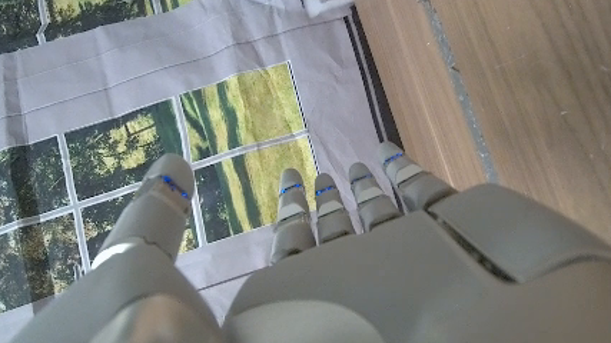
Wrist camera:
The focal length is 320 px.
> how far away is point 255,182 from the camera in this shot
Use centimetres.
It's about 50.0 cm away.
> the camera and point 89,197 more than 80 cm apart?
No
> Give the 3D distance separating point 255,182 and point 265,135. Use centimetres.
Roughly 7.0 cm in a straight line.
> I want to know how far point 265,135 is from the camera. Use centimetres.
That's 51.1 cm.
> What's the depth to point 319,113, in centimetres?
I'd say 51.5 cm.
